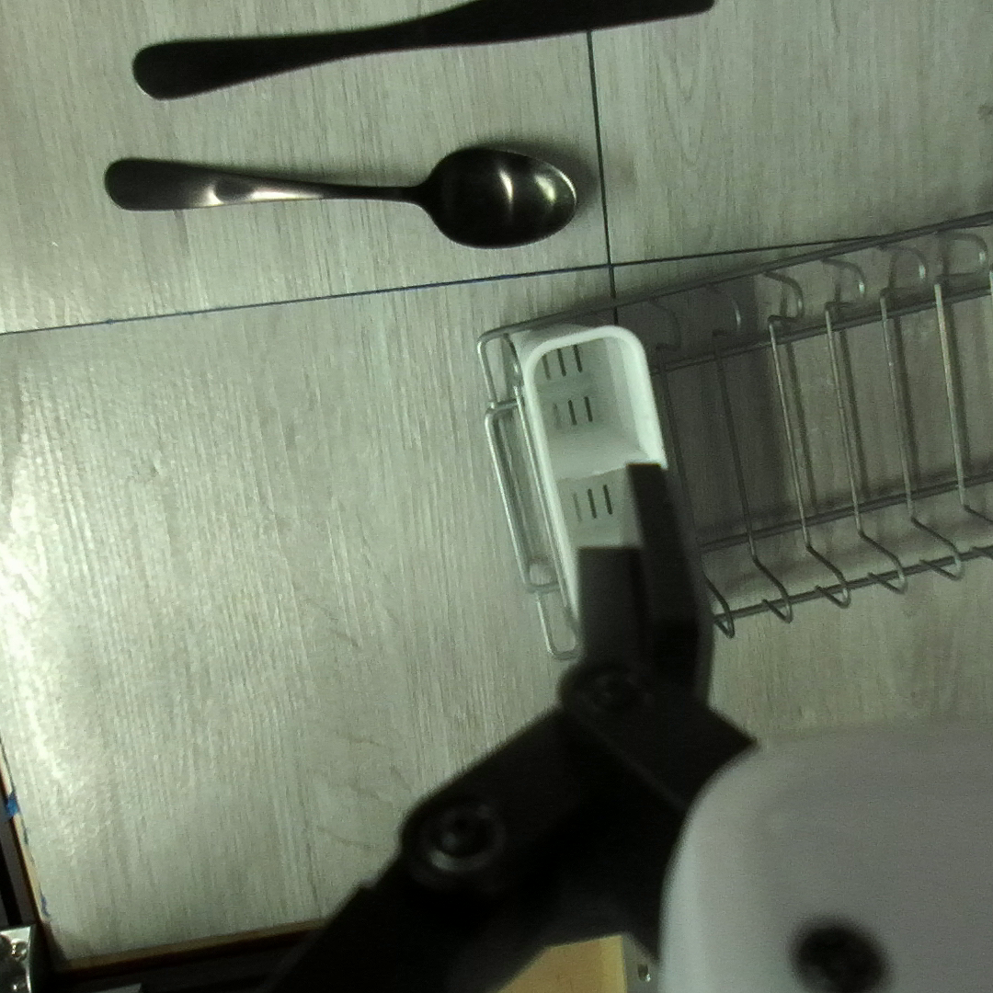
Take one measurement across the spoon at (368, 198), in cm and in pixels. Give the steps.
Actual size ≈ 19.4 cm
Opposite edges: (111, 198), (576, 198)
Size in the image = 576 - 111 = 465 px
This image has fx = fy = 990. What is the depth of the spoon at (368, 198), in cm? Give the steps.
Distance from the camera = focal length · actual size / size in the image = 990 · 19.4 / 465 = 41.3 cm
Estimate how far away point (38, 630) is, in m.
0.453
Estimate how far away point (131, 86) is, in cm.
40.5
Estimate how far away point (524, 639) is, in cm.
48.1
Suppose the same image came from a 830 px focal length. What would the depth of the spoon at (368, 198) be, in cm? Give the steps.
Distance from the camera = focal length · actual size / size in the image = 830 · 19.4 / 465 = 34.6 cm
